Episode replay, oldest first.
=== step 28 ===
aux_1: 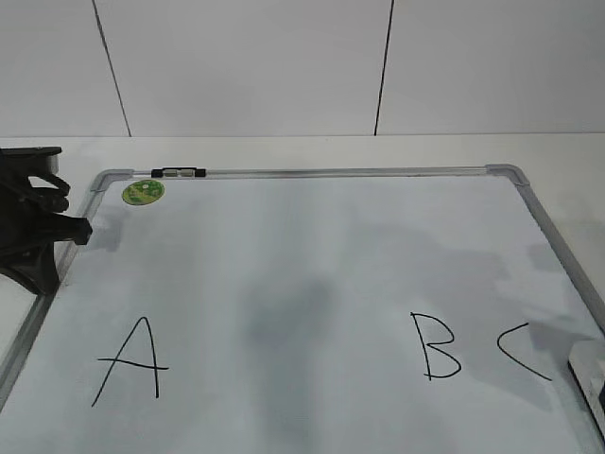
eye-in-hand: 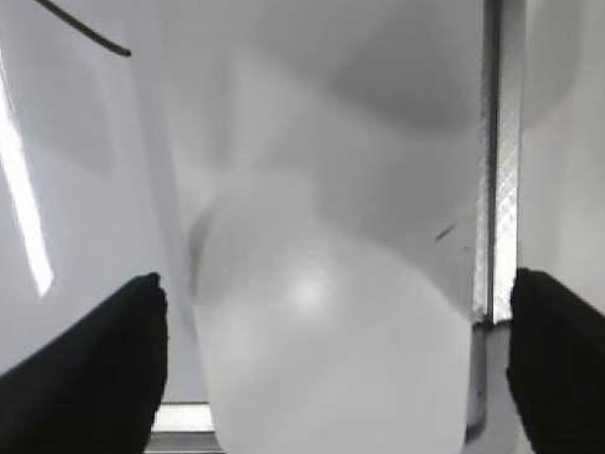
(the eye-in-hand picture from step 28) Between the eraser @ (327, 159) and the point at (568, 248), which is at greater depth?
the point at (568, 248)
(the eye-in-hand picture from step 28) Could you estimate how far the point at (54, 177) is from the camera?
6.4 inches
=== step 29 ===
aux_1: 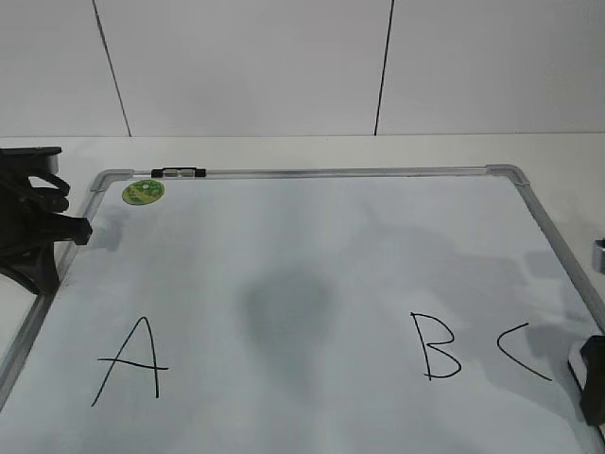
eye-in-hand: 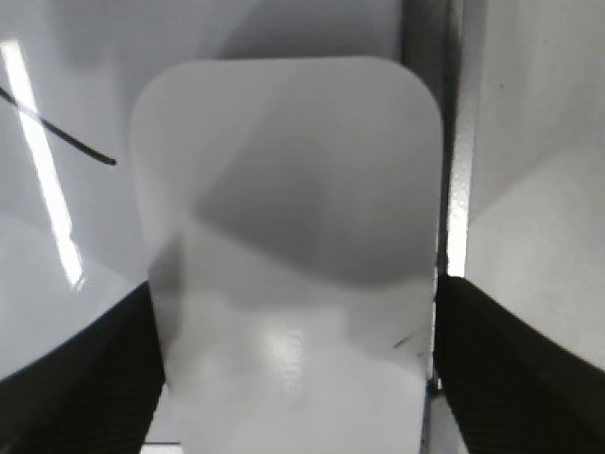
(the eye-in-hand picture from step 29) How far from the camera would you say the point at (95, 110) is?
4.7 inches
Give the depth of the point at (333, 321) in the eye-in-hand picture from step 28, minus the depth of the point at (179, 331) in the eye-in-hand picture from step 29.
1.1 inches
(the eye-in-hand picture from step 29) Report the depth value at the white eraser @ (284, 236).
3.8 inches
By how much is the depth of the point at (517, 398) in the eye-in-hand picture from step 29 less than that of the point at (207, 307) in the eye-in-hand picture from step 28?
2.3 inches
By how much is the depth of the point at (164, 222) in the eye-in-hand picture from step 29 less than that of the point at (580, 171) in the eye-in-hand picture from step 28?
2.3 inches
